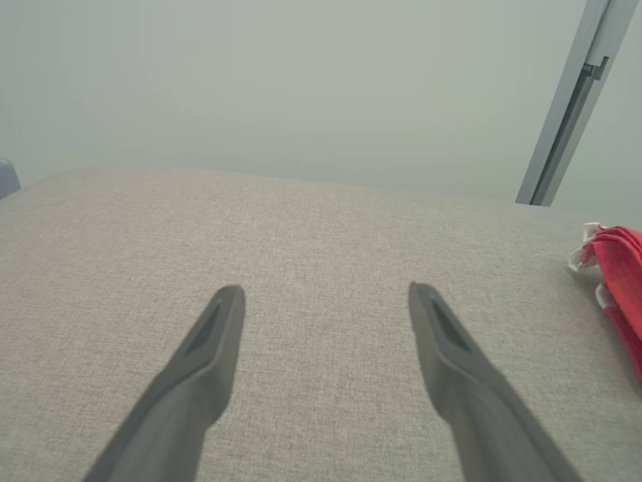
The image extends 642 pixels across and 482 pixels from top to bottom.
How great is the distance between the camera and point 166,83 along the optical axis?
0.659 meters

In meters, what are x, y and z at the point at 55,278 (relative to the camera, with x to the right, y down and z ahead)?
(-0.177, 0.026, 0.281)

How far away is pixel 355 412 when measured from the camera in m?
0.203

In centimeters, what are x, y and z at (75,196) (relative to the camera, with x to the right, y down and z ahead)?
(-23.1, -4.2, 39.6)

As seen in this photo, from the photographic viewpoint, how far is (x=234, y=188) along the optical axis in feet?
1.418

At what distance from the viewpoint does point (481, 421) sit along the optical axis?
67 millimetres

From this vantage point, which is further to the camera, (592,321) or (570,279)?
(570,279)

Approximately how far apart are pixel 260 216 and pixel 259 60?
368 mm

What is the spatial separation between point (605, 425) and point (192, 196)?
362mm

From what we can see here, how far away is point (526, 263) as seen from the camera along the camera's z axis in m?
0.323

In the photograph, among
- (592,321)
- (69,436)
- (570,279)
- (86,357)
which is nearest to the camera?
(69,436)

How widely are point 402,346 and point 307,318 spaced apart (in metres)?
0.058

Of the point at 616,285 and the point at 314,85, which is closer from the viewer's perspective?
the point at 616,285

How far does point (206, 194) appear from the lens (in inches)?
16.23

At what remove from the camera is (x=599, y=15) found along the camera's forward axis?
0.580m

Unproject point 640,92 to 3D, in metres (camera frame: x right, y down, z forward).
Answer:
(0.500, -0.233, 0.623)

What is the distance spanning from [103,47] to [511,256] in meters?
0.645

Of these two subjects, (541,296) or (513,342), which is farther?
(541,296)

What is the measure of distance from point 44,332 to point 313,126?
526 millimetres

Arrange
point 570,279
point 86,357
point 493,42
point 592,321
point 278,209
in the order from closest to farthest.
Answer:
point 86,357, point 592,321, point 570,279, point 278,209, point 493,42

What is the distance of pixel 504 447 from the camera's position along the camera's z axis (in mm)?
62

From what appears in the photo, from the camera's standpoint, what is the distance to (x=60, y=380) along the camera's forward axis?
21.3 centimetres

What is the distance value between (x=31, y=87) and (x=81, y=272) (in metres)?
0.558
